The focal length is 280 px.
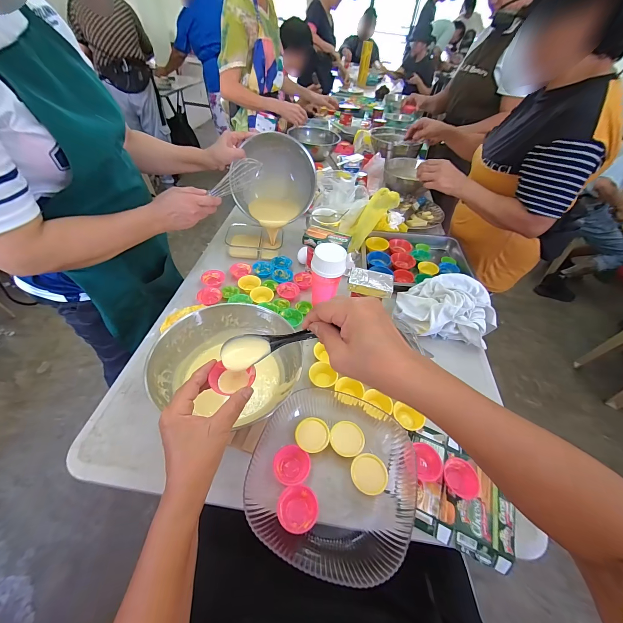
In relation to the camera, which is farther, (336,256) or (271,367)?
(336,256)

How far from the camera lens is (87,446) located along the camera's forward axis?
1.487 ft

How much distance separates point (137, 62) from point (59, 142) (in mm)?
2074

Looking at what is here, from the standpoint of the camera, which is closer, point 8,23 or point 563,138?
point 8,23

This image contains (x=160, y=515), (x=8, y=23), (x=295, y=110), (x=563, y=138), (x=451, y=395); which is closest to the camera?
(x=451, y=395)

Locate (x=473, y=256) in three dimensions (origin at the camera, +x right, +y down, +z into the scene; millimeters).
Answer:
(558, -189, 969)

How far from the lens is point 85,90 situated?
0.488 meters

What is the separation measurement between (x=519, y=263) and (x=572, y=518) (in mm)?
869

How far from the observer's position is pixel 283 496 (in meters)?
0.405

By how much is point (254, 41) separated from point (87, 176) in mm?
1031

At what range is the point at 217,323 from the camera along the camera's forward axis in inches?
21.86

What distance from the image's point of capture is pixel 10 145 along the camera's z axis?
407 millimetres

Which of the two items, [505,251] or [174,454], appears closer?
[174,454]

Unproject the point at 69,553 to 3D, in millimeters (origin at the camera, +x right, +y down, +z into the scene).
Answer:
(-777, 776, 904)

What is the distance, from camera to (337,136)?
1378 millimetres

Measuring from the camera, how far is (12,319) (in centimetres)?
144.2

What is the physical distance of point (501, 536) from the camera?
1.353 feet

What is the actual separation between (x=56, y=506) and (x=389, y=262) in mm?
1369

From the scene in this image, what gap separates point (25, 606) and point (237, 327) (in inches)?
42.06

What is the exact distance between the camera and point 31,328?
145.9 centimetres

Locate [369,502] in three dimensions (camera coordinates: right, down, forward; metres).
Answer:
(0.086, 0.285, 0.421)

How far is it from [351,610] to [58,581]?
3.395ft

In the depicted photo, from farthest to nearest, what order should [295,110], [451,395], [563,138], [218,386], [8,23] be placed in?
[295,110] > [563,138] > [8,23] > [218,386] > [451,395]
